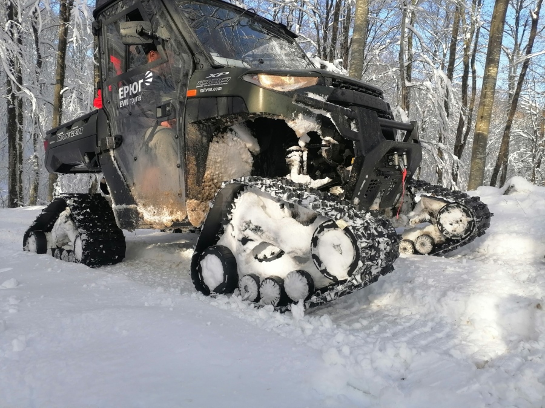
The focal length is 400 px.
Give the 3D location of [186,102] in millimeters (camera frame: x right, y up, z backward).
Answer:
(-706, 838, -3293)

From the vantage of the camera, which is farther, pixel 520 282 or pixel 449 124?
pixel 449 124

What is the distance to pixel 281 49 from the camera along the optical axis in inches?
161

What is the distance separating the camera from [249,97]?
2.84 meters

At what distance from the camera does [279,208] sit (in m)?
2.94

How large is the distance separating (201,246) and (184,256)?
156 cm

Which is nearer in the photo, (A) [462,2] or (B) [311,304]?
(B) [311,304]

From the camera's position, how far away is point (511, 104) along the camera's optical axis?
17.1 metres

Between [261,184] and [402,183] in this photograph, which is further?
[402,183]

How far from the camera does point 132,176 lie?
12.9 feet

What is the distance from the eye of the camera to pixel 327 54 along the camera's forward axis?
1329 cm

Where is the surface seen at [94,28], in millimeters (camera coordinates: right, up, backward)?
(-1858, 1835, -4180)

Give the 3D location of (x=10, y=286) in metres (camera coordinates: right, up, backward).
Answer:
(-2.07, -0.65, -3.17)

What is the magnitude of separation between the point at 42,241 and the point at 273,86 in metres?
3.87

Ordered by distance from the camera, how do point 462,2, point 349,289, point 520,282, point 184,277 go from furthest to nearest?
point 462,2 > point 184,277 > point 520,282 > point 349,289

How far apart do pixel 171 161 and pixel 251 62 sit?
1130 millimetres

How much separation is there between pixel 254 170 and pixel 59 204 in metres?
3.22

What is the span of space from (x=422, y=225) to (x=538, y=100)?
20.0m

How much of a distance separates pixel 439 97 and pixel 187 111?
388 inches

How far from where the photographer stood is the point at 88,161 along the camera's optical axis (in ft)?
15.3

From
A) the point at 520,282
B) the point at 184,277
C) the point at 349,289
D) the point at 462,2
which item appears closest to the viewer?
the point at 349,289

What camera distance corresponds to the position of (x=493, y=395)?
171cm

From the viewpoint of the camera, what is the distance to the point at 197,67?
329 cm
